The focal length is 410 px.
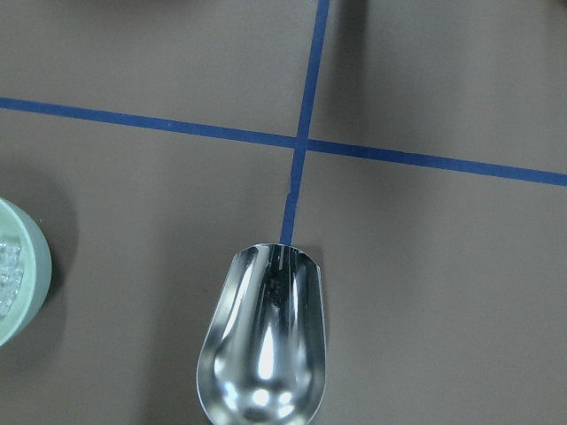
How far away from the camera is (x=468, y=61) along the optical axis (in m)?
0.35

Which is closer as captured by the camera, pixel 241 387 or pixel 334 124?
pixel 241 387

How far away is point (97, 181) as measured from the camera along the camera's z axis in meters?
0.36

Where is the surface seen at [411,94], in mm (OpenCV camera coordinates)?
(109, -101, 352)

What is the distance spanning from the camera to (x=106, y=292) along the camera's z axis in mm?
359

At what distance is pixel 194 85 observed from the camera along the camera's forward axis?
36.5cm

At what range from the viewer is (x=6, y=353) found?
36.1 centimetres

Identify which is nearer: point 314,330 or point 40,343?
point 314,330

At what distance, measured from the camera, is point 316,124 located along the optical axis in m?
0.36

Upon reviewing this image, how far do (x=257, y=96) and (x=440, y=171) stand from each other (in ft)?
0.56

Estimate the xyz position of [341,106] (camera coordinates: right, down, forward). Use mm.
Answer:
(49, -91, 356)

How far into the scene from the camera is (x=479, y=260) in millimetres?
341

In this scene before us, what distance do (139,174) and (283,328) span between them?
182 millimetres

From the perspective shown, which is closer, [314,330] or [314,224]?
[314,330]

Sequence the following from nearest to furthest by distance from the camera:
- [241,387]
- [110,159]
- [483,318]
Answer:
[241,387] → [483,318] → [110,159]

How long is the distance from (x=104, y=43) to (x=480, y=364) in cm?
43.0

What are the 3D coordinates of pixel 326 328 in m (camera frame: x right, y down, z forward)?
(0.035, 0.100, 0.346)

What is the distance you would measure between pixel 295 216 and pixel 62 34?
272 millimetres

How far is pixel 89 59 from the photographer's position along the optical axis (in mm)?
372

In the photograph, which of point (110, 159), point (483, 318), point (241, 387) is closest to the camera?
point (241, 387)

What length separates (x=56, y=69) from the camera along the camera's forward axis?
0.37 metres

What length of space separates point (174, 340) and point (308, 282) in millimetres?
127

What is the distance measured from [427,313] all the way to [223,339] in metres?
0.17
